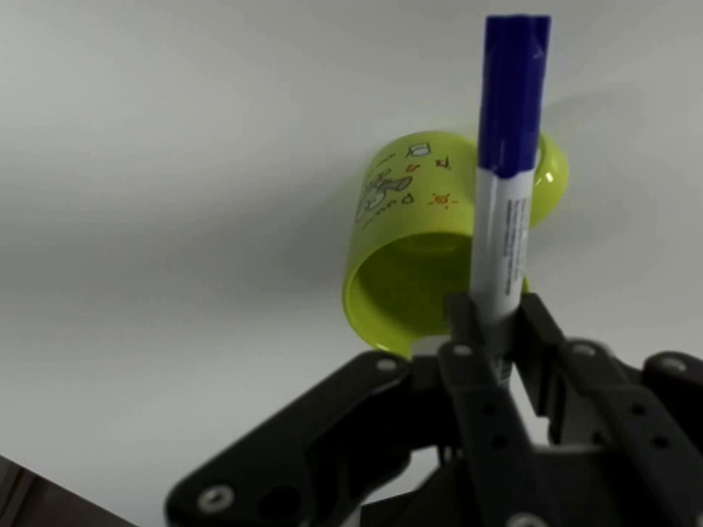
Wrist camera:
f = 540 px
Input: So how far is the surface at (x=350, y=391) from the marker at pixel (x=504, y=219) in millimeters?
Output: 62 millimetres.
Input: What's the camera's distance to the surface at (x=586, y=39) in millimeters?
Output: 253 millimetres.
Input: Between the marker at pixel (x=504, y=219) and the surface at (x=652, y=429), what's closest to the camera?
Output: The surface at (x=652, y=429).
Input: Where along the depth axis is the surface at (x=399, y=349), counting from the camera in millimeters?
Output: 266 millimetres.
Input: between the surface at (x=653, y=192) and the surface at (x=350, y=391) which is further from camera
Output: The surface at (x=653, y=192).
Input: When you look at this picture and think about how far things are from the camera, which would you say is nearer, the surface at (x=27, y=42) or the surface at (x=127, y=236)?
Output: The surface at (x=27, y=42).
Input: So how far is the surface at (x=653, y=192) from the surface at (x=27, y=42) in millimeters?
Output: 346 millimetres.
